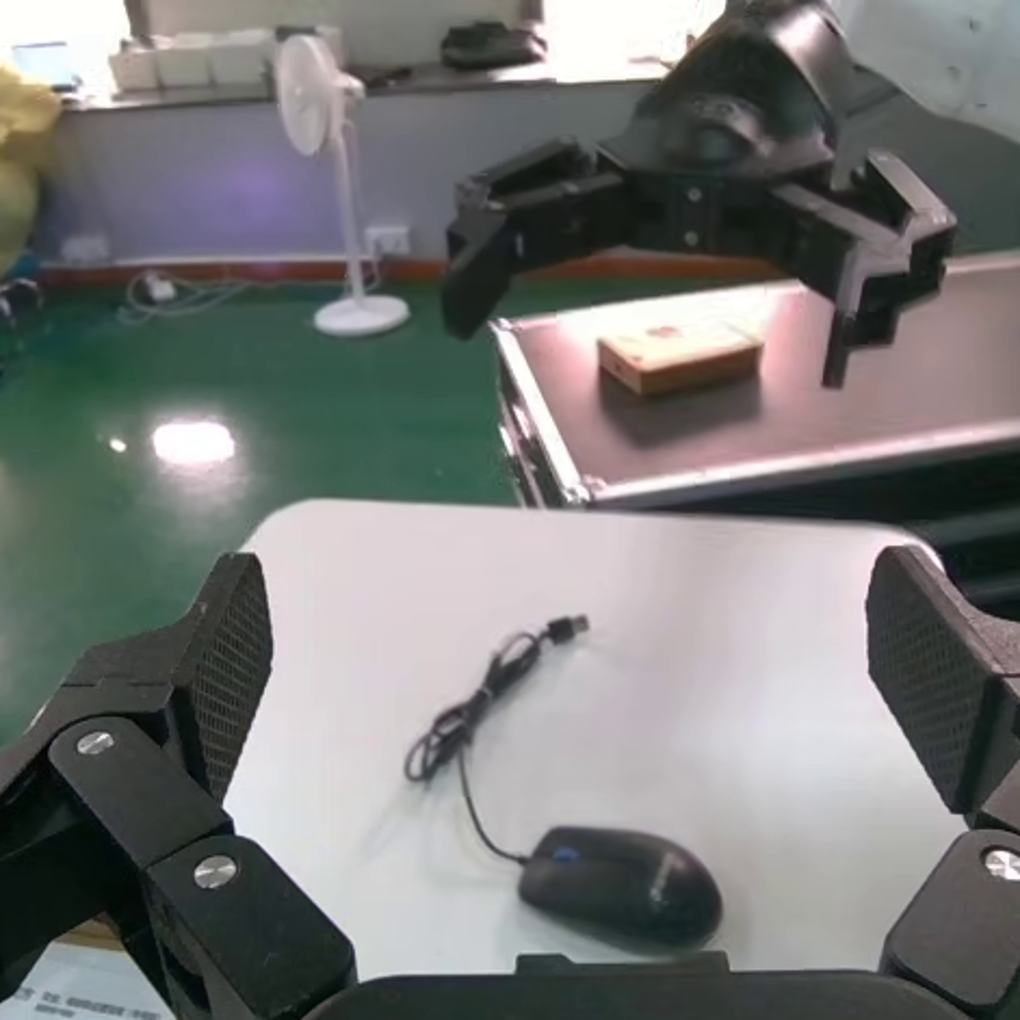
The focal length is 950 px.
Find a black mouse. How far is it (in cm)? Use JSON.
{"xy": [609, 878], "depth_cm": 52.1}
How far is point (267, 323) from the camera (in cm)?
353.7
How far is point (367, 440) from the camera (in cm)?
281.7
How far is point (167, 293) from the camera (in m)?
3.773
